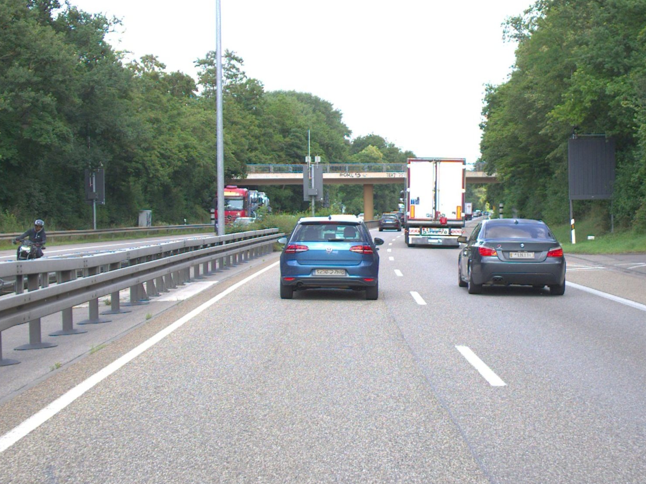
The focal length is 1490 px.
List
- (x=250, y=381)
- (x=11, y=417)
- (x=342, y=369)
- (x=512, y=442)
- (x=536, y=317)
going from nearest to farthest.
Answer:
1. (x=512, y=442)
2. (x=11, y=417)
3. (x=250, y=381)
4. (x=342, y=369)
5. (x=536, y=317)

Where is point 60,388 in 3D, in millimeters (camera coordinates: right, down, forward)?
(-2250, 1249, 12777)

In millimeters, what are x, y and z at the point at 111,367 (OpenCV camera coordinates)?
(-2060, 1210, 14525)

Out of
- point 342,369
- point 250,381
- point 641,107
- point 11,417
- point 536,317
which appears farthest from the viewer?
point 641,107

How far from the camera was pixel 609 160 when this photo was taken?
67.6m

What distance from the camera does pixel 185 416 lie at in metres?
11.1

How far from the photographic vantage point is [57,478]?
8.53 m

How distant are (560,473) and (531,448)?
98 centimetres

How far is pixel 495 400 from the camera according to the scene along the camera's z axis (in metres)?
12.2

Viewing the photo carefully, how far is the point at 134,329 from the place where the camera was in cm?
1930

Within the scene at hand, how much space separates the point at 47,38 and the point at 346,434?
72.2m

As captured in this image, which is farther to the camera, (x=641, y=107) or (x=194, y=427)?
(x=641, y=107)

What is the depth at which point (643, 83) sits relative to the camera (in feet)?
196

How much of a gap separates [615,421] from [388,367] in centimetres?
411

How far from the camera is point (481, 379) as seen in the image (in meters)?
13.8

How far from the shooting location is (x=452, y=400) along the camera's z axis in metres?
12.4

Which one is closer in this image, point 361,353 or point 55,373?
point 55,373

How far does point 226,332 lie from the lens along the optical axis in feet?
61.1

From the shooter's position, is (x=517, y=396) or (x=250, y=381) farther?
(x=250, y=381)

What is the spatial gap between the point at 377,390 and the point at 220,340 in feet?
17.1

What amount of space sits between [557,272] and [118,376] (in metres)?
14.2

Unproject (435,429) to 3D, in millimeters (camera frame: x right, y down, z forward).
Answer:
(809, 1332, 10656)

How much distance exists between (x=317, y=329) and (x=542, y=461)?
10.1 metres
